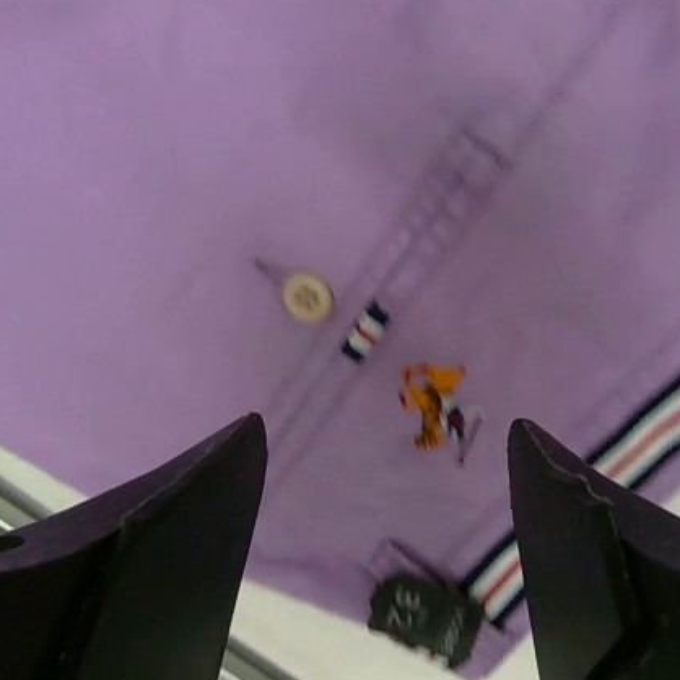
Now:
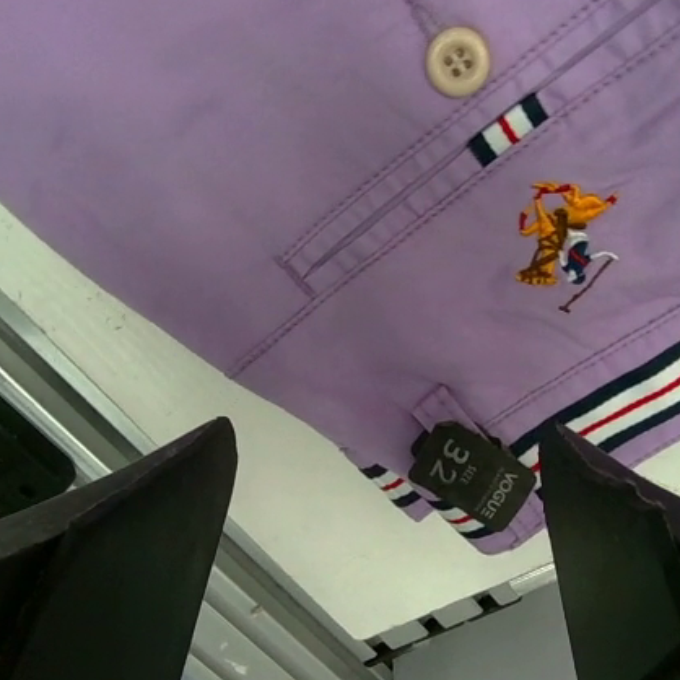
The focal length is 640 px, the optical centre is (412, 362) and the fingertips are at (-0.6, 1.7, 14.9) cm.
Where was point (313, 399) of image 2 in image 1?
[286, 573]
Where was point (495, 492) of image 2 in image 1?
[449, 627]
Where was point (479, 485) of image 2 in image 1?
[434, 623]
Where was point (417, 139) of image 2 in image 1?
[300, 358]
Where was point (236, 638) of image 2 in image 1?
out of view
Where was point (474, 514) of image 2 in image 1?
[437, 650]
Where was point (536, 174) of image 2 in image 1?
[398, 362]
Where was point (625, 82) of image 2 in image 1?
[437, 280]
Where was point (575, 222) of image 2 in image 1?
[443, 391]
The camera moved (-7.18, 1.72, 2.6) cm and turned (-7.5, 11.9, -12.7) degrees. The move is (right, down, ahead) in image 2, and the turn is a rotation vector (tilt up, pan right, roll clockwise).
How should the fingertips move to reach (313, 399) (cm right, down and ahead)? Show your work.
Match in image 1: (286, 573)
Lens distortion: small
With the camera's turn undone = (286, 573) rotated by (7.5, -11.9, 12.7) degrees = (110, 447)
Parallax in x = 110 - 313 = -203 px
Pixels from centre = 110 - 412 = -302 px
Depth = (focal length * move right - pixels from centre * move ahead) / parallax = (640 * (-7.18) - (-302) * 2.6) / (-203) = (-4595.2 - (-785.2)) / (-203) = -3810 / (-203) = 18.8 cm
Right of the camera = (x - centre x) * depth / focal length = (313 - 412) * 18.8 / 640 = -2.9 cm
Down from the camera = (y - centre y) * depth / focal length = (399 - 362) * 18.8 / 640 = 1.1 cm
Offset = (right, down, depth) - fingertips = (-2.9, 1.1, 18.8) - (-0.6, 1.7, 14.9) = (-2.3, -0.6, 3.9) cm
Between the fingers? no
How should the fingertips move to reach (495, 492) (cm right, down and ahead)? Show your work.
Match in image 1: (449, 627)
Lens distortion: small
With the camera's turn undone = (449, 627) rotated by (7.5, -11.9, 12.7) degrees = (269, 525)
Parallax in x = 269 - 495 = -226 px
Pixels from centre = 269 - 412 = -143 px
Depth = (focal length * move right - pixels from centre * move ahead) / parallax = (640 * (-7.18) - (-143) * 2.6) / (-226) = (-4595.2 - (-371.8)) / (-226) = -4223.4 / (-226) = 18.7 cm
Right of the camera = (x - centre x) * depth / focal length = (495 - 412) * 18.7 / 640 = 2.4 cm
Down from the camera = (y - centre y) * depth / focal length = (492 - 362) * 18.7 / 640 = 3.8 cm
Offset = (right, down, depth) - fingertips = (2.4, 3.8, 18.7) - (-0.6, 1.7, 14.9) = (3.0, 2.1, 3.8) cm
Between the fingers? no
